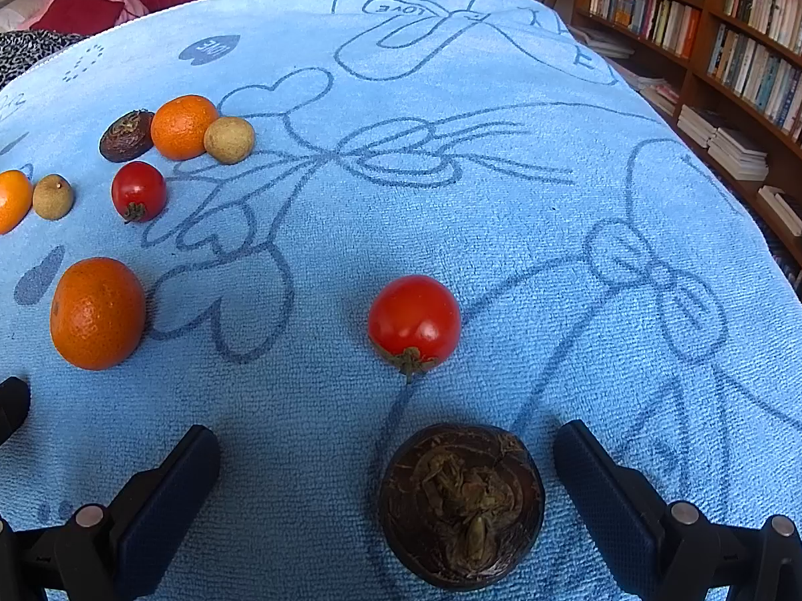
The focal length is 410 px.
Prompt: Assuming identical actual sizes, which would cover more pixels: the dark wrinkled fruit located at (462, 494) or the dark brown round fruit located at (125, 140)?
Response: the dark wrinkled fruit

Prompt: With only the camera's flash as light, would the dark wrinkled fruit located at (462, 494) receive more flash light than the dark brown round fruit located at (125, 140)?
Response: yes

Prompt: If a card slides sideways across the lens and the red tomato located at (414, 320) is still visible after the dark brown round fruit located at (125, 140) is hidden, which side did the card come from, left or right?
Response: left

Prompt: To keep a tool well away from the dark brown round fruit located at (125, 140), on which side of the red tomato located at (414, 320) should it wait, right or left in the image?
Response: right

